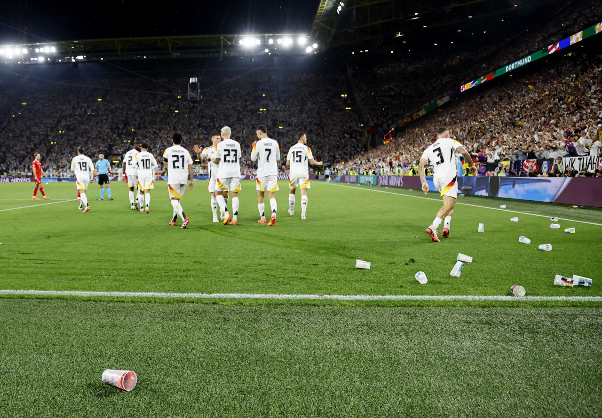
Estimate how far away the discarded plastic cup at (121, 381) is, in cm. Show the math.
Endpoints: (101, 379), (137, 381)
True span ≈ 19.0 cm
Span in the image = √((137 − 101)² + (381 − 379)²) = 36 px
Focal length ≈ 370 px
Distance from the camera = focal length × true span / span in the image = 370 × 19.0 / 36 = 195.3 cm
